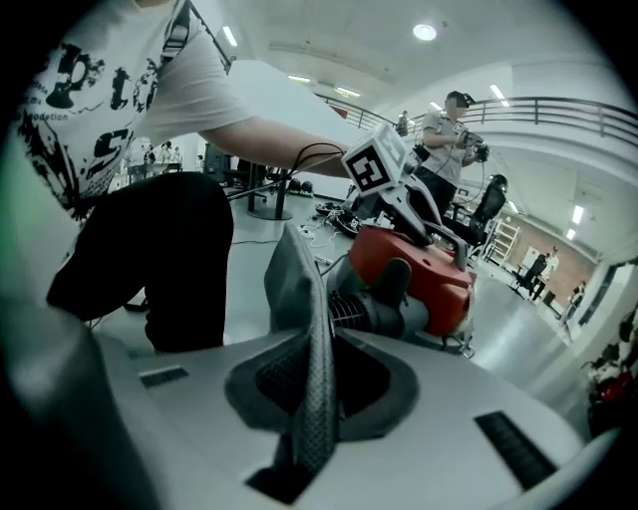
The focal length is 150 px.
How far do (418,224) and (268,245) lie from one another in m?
1.01

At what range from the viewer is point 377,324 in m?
0.14

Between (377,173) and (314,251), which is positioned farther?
(314,251)

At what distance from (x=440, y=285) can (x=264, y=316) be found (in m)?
0.61

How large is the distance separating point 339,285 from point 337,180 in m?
4.72

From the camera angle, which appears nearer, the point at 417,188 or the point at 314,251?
the point at 417,188

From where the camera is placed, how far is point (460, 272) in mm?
179

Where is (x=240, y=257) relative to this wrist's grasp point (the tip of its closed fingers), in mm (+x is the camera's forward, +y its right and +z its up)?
(757, -511, 25)

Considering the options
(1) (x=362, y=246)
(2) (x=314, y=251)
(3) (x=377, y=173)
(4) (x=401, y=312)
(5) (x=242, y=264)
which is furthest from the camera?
(2) (x=314, y=251)

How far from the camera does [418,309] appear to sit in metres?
0.16

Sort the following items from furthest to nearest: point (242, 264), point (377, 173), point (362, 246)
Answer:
point (242, 264), point (362, 246), point (377, 173)

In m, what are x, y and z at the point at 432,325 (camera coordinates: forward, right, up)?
(0.167, 0.147, -0.099)

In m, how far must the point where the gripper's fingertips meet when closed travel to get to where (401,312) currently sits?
0.10

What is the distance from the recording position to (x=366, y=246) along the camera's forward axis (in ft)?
0.74

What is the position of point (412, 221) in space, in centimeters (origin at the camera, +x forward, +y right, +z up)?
(22.0, 14.2, 5.1)

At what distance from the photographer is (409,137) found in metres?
4.08

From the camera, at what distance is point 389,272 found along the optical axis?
154mm

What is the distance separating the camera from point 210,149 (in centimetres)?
260.1

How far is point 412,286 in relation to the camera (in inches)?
6.68

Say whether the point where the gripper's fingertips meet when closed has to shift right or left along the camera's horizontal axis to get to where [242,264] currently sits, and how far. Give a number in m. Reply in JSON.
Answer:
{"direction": "left", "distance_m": 0.467}

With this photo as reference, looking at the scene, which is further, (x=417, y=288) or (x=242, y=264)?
(x=242, y=264)

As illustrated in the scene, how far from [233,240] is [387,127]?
114.2 centimetres

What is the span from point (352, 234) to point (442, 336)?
152.4 cm

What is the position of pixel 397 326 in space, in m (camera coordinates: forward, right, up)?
(0.150, 0.082, -0.083)

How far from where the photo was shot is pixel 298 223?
1.69 metres

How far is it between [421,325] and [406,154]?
0.823 feet
